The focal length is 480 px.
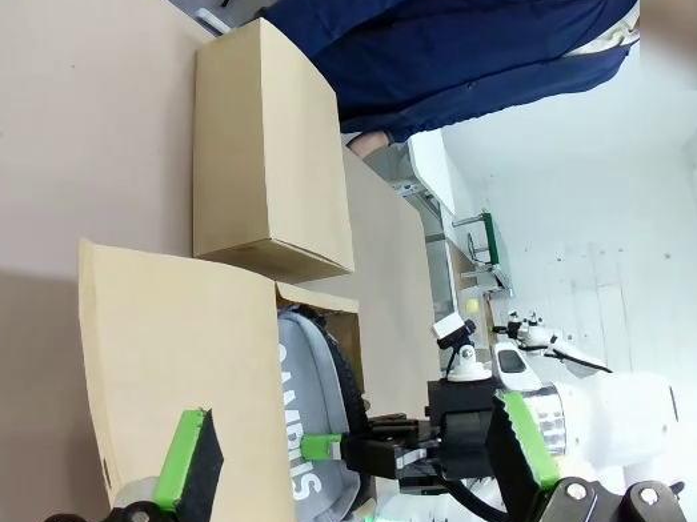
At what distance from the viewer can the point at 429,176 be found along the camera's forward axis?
1569mm

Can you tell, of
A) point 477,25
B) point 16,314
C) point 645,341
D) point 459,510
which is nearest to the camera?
point 16,314

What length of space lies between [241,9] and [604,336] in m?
3.163

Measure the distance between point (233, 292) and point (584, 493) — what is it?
10.74 inches

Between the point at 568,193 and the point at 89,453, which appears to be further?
the point at 568,193

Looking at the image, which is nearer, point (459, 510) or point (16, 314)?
point (16, 314)

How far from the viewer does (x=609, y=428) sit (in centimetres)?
34.6

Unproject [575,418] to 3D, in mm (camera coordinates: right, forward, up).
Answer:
(191, 360, -129)

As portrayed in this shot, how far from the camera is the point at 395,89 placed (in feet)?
2.912

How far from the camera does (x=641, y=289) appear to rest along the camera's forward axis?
3.139m

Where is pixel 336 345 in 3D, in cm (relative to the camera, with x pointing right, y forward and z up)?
(-1.1, 43.3, -7.6)

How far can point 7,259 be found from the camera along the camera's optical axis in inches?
9.85

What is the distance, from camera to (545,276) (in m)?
3.434

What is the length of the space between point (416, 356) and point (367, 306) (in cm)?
28.0

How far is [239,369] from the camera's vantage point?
1.019 feet

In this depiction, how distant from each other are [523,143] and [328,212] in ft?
10.095

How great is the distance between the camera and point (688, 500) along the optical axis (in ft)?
8.695

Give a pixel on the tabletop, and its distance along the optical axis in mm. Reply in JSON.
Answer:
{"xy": [12, 164], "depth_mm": 261}
